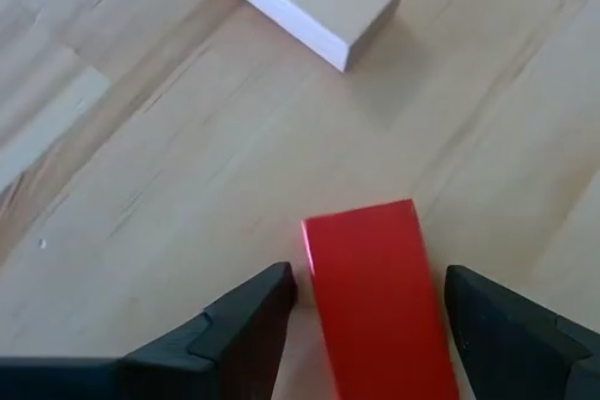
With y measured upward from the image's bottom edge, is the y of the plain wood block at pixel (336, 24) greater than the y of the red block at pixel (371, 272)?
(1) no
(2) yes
2
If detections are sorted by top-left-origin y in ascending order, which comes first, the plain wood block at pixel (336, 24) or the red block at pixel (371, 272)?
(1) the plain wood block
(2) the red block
1
